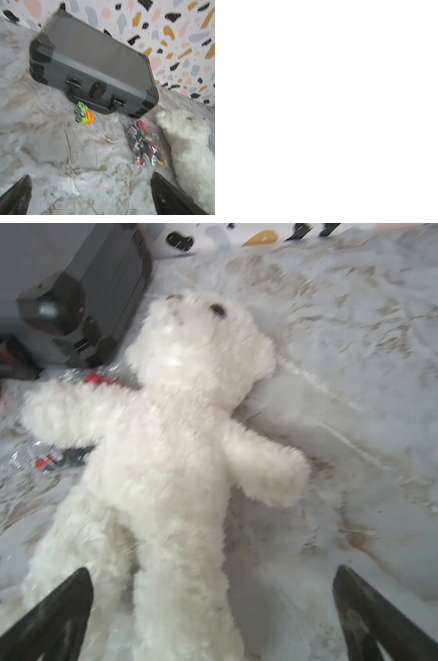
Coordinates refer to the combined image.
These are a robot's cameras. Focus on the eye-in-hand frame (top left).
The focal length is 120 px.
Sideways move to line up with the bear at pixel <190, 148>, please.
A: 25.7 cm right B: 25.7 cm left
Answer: A: 25.7 cm right
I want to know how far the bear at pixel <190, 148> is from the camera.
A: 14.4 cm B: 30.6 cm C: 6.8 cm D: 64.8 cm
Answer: B: 30.6 cm
